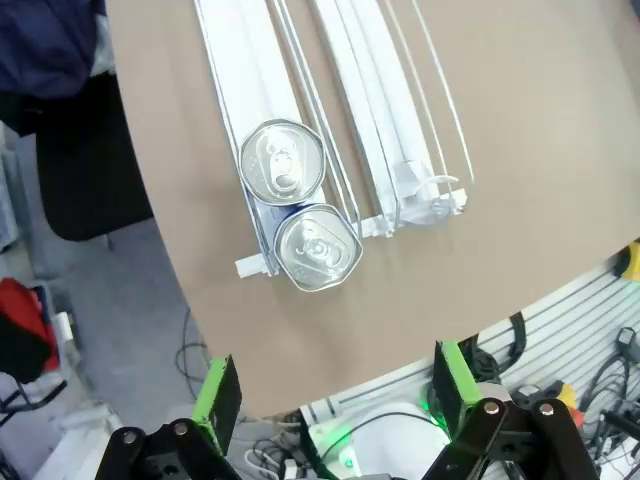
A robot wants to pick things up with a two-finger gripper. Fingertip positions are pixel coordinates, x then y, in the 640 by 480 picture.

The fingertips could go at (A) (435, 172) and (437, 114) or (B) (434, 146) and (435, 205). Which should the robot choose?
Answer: B

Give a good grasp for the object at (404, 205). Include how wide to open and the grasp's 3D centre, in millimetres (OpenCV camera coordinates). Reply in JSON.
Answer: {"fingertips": [[431, 154], [461, 236]], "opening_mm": 83, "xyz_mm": [111, -58, 319]}

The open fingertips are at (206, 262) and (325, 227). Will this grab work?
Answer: No

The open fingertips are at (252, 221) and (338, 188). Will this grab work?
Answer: Yes

